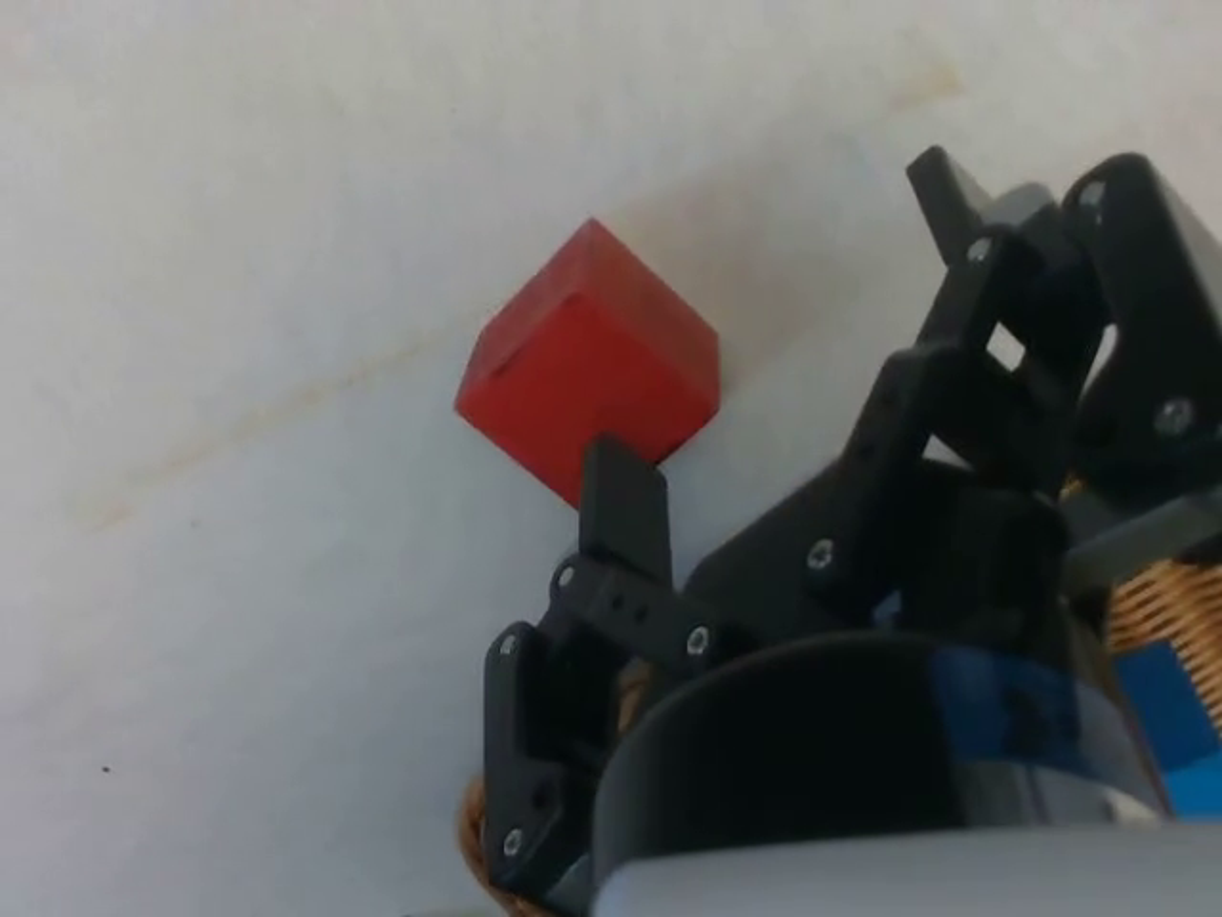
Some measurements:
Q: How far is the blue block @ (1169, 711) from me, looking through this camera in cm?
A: 33.6 cm
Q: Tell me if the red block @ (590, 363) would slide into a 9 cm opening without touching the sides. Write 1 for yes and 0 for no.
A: 1
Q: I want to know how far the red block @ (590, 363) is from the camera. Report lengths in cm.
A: 28.4 cm
